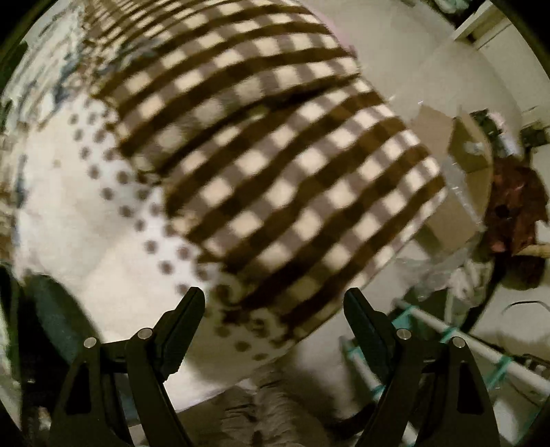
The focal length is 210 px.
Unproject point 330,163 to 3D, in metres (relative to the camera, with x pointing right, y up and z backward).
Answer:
(0.058, 0.071, -0.201)

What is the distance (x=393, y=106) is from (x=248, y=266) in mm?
690

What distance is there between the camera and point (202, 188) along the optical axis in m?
0.193

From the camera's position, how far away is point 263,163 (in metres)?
0.197

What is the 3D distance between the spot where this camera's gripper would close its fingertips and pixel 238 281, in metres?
0.077

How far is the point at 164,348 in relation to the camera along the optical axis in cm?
7.4

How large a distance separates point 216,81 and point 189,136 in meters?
0.061

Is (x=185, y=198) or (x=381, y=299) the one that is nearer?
(x=185, y=198)

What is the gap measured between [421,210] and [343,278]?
131 millimetres

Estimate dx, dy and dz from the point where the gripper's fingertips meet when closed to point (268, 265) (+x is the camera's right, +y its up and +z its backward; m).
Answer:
(-0.006, 0.006, -0.070)

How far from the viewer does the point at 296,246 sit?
20.1 cm

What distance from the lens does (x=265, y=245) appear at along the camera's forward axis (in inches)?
7.83

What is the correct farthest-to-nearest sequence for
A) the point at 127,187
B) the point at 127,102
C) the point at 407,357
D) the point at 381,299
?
the point at 381,299
the point at 127,187
the point at 127,102
the point at 407,357

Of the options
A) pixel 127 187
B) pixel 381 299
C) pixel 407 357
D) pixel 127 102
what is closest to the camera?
pixel 407 357

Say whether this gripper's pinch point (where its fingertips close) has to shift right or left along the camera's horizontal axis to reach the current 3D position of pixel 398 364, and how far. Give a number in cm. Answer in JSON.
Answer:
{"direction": "right", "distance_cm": 4.3}

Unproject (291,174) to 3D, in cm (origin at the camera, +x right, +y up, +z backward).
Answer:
(1.8, 5.7, -19.9)

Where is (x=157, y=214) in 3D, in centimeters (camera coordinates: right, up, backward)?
(-11.7, 1.9, -19.1)

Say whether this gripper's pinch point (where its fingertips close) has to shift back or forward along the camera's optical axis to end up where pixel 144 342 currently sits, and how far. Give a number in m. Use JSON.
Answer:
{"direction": "back", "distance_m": 0.057}

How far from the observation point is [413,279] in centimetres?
67.2

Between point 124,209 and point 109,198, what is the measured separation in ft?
0.088

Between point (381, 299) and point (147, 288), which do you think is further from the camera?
point (381, 299)

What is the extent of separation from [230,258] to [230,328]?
0.074 meters

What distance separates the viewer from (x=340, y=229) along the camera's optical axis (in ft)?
0.665

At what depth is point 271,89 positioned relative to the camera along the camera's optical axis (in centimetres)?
18.0

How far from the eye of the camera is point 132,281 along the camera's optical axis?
190mm

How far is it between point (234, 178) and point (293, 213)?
66 millimetres

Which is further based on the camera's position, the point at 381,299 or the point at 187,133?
the point at 381,299
